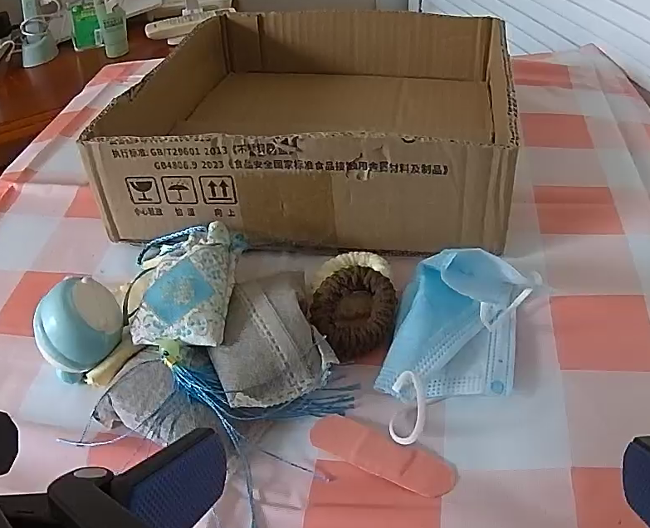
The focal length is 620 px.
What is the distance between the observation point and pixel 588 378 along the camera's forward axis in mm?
276

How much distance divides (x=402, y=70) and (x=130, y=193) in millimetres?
279

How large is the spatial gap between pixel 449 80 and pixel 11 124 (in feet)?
1.760

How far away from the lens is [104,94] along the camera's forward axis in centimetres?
57.7

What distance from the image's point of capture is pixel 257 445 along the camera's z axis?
267 millimetres

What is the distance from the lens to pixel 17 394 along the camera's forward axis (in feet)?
0.991

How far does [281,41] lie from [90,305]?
13.09 inches

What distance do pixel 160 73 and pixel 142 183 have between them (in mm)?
124

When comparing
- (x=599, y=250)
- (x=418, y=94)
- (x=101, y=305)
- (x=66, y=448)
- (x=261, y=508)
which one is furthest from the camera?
(x=418, y=94)

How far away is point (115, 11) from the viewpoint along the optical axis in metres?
0.775

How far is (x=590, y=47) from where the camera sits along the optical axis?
1.995 ft

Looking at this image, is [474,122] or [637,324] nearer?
[637,324]

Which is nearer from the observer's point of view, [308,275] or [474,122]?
[308,275]

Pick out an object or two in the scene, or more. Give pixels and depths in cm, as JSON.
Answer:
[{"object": "blue face mask", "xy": [456, 336], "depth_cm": 29.0}, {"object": "pink plaster", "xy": [382, 457], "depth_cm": 25.7}, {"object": "brown scrunchie", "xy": [357, 307], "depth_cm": 30.9}, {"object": "blue round plush", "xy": [79, 328], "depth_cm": 28.0}]

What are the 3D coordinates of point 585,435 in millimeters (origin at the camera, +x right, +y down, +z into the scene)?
(115, 77, 252)

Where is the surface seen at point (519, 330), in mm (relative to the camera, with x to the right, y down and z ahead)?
(99, 34, 306)

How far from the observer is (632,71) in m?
0.565

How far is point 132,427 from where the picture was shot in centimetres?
26.8
